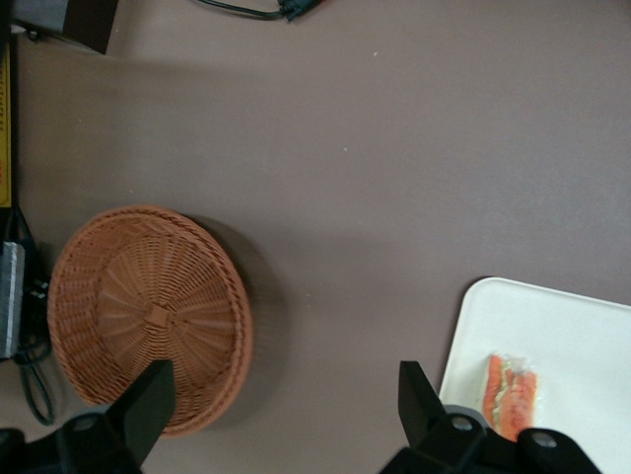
**How far is the surface at x=313, y=170 from where the picture was taken?**
0.465 m.

**How much distance separates the camera from the surface at x=427, y=103?**
0.430 m.

**The surface at x=558, y=296: less than 0.19 m from camera? Reply YES or NO.**
NO.

**How far apart are the surface at x=50, y=45 and the surface at x=427, y=103 in real space, point to point?**
0.525 m.

**Can you tell how far the surface at x=50, y=45 is from the camera?**
0.537 m.

**Q: distance between the surface at x=313, y=170 and the surface at x=144, y=273?**
0.263 m.

**From this vantage point, how far off is the surface at x=283, y=210?**
0.477 m.

**Depth of the surface at x=144, y=273 from the viewer?**
0.509 m.

